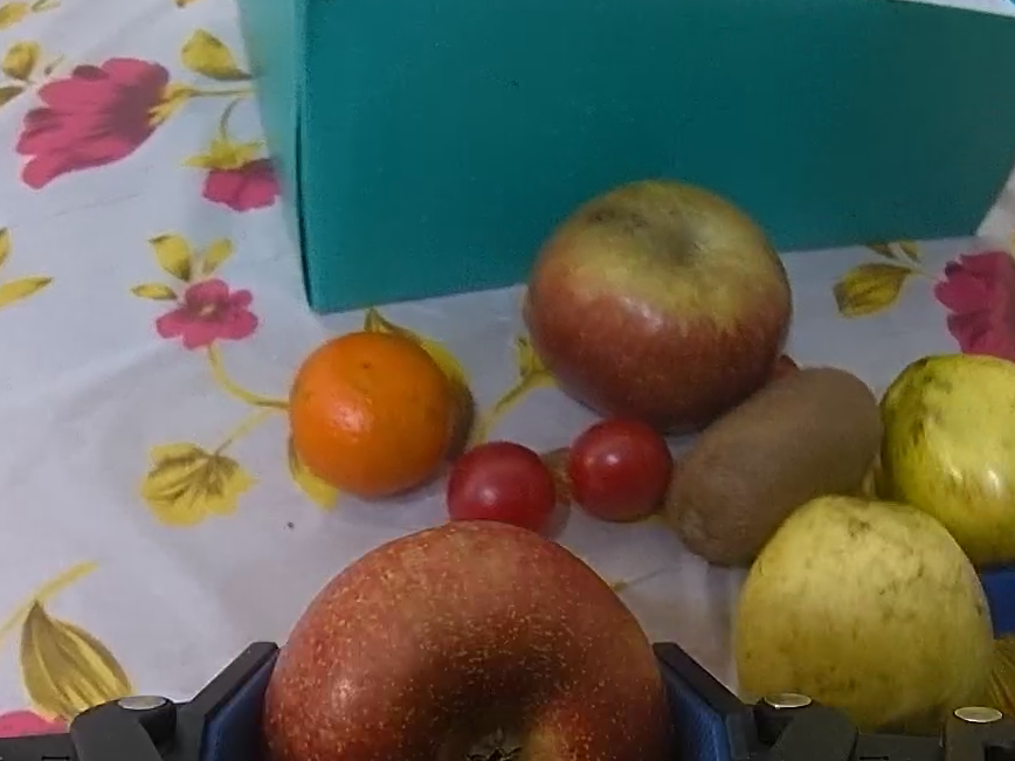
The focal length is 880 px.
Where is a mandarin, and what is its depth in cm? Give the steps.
Pixel: (377, 414)
Opposite edges: (303, 361), (447, 465)
Size in pixels = √((447 - 303)² + (465 - 361)²) = 178 px
Physical size ≈ 4.3 cm
Distance from the camera = focal length × physical size / size in pixels = 880 × 4.3 / 178 = 21.3 cm
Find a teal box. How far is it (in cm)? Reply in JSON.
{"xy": [646, 133], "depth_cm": 23.1}
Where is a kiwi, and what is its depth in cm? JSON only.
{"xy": [774, 461], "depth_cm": 19.7}
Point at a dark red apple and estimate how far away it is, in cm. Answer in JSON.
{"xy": [464, 718], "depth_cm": 10.3}
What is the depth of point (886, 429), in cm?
21.1
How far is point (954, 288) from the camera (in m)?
0.299
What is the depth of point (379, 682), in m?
0.103
